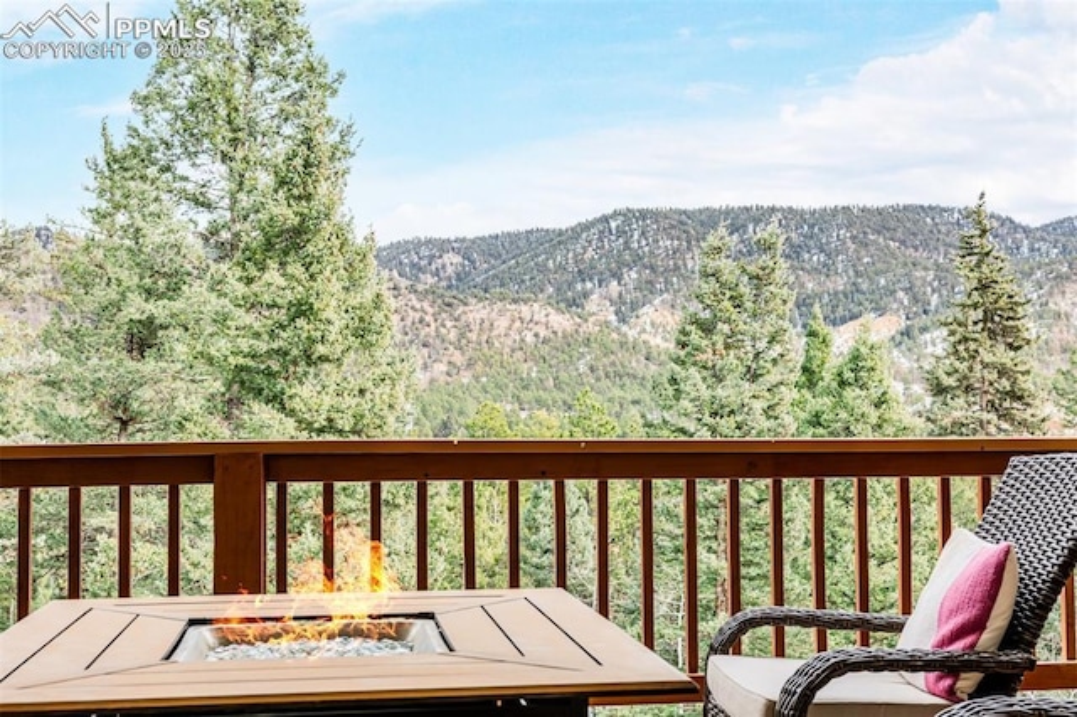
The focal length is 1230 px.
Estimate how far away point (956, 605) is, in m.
2.709
